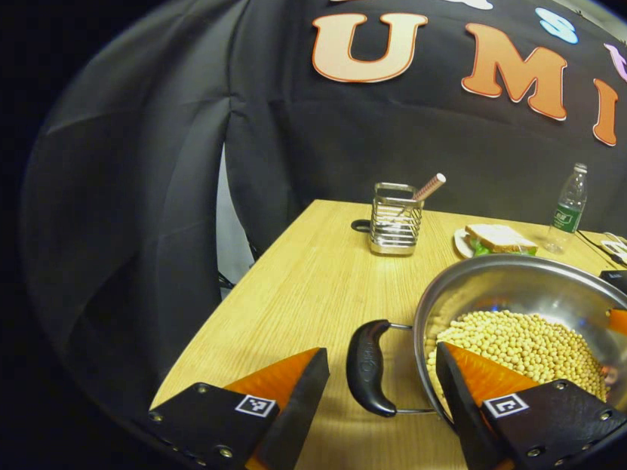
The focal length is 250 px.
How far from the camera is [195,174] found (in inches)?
21.95

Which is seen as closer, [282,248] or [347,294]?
[347,294]

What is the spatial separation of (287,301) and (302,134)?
563 millimetres

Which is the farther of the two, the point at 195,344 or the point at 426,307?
the point at 195,344

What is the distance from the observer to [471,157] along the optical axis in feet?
1.668

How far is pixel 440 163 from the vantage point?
0.552 metres

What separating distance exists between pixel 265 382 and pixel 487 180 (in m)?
0.697

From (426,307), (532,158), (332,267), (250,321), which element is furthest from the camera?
(532,158)

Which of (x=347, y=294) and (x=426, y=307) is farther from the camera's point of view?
(x=347, y=294)

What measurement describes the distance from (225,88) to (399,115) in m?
0.496

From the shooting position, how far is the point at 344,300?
0.249 metres

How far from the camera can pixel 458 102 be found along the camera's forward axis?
0.453 meters

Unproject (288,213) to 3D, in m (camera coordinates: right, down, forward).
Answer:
(-0.082, -0.079, 0.776)

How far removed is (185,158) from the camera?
20.54 inches

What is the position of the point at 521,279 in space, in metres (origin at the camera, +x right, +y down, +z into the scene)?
(0.226, 0.059, 0.189)

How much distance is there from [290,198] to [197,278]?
1.297 ft

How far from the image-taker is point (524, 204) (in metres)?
0.493

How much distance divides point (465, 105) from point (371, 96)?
0.254 meters

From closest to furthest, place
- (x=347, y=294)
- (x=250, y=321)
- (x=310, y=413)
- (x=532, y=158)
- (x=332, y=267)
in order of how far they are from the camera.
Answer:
1. (x=310, y=413)
2. (x=250, y=321)
3. (x=347, y=294)
4. (x=332, y=267)
5. (x=532, y=158)

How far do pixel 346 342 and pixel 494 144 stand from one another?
2.117 feet

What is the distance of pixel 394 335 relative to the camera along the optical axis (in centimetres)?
20.1

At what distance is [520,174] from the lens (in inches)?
18.15

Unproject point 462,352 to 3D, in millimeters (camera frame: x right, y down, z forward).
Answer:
(79, 78, 102)
